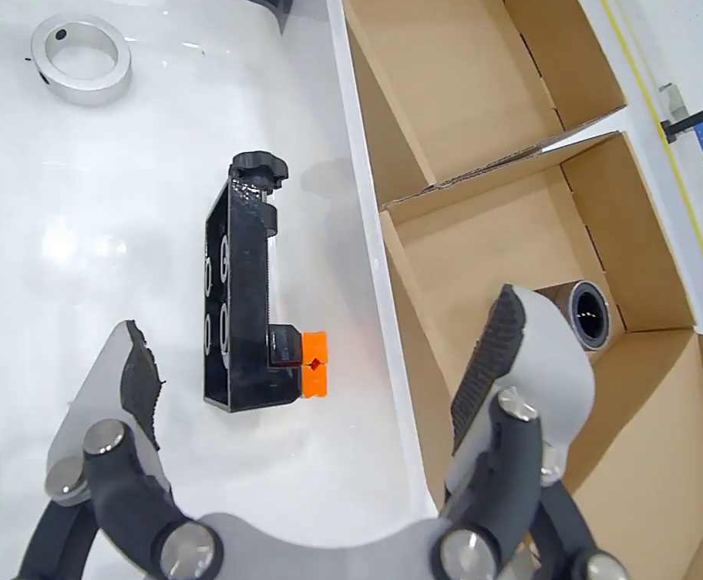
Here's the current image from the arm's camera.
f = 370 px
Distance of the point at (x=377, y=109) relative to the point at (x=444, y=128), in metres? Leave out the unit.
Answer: 0.145
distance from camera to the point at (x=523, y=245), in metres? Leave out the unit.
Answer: 0.353
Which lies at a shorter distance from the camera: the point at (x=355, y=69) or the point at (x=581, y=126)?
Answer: point at (x=355, y=69)
